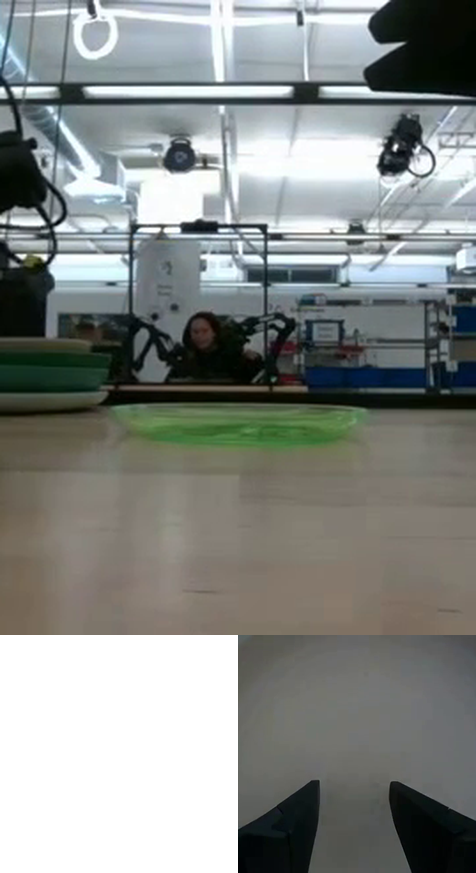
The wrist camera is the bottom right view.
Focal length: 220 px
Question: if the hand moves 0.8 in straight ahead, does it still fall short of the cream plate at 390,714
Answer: Yes.

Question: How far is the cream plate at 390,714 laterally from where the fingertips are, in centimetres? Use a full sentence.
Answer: Relative to the jaws, the side-to-side position of the cream plate at 390,714 is 2.3 cm right.

